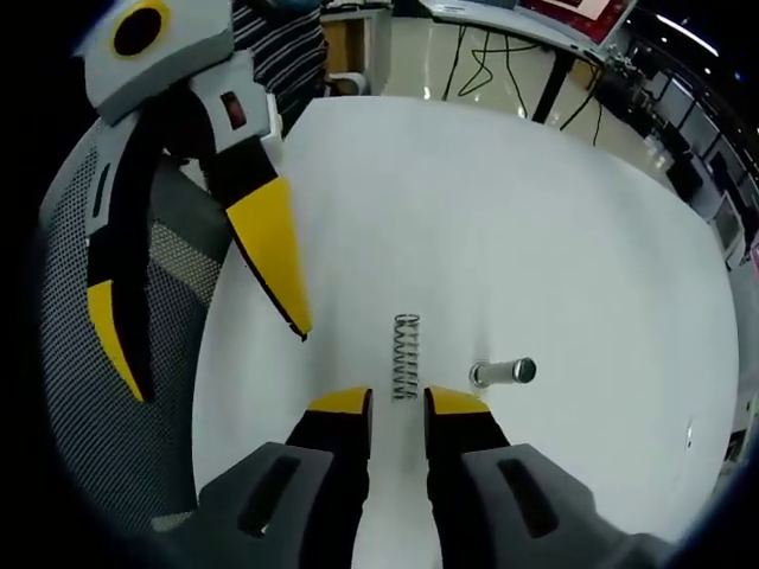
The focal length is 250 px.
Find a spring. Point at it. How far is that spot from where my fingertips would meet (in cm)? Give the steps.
Where the fingertips would meet: pixel (396, 396), depth ~ 12.5 cm
Spring: pixel (406, 357), depth ~ 14.8 cm
Ahead = object depth - fingertip depth = 14.8 - 12.5 = 2.3 cm
Right of the fingertips ~ 0.7 cm
Down from the fingertips ~ -1.5 cm
Total distance = sqrt(ahead**2 + right**2 + down**2) = sqrt(2.3**2 + 0.7**2 + (-1.5)**2) = 2.8 cm
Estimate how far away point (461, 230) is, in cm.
18.8
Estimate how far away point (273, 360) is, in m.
0.149
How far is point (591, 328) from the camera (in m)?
0.154
